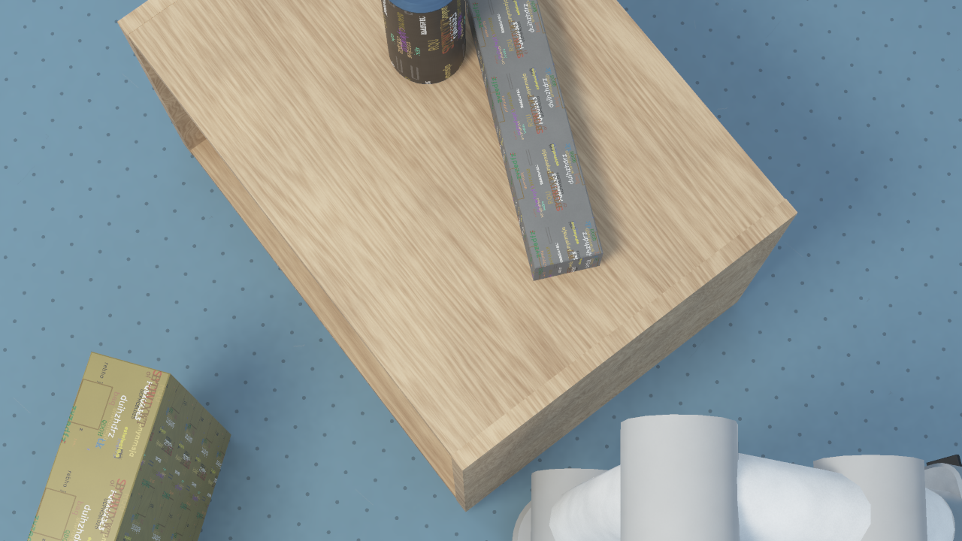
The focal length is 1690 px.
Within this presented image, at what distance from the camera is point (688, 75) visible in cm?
144.1

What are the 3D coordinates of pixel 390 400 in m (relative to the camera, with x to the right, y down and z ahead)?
(-0.073, 0.105, 1.362)

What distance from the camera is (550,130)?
110.7cm

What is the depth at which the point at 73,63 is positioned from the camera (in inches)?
56.81

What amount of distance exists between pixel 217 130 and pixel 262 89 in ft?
0.136

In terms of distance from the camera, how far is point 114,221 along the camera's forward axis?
1410 mm

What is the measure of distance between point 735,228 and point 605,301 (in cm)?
10.1

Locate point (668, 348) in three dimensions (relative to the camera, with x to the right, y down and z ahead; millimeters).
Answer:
(148, 61, 1332)

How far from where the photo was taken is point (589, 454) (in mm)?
1364

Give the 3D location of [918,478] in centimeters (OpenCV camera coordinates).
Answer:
(25.5, 12.1, 98.4)

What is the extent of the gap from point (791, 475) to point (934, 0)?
65.2cm

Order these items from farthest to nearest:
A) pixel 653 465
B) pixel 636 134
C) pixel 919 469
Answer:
pixel 636 134 → pixel 919 469 → pixel 653 465

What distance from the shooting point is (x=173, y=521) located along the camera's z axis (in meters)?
1.235

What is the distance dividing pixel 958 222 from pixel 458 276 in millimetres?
507

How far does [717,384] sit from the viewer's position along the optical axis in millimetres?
1378

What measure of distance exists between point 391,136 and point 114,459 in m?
0.281

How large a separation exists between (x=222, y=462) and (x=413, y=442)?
0.510 ft

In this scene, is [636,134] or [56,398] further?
[56,398]

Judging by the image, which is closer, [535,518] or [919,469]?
[919,469]

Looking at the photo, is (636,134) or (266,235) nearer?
(636,134)

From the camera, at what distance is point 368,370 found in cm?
136.8

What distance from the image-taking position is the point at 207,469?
4.294 ft

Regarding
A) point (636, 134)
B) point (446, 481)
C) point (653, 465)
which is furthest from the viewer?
point (446, 481)
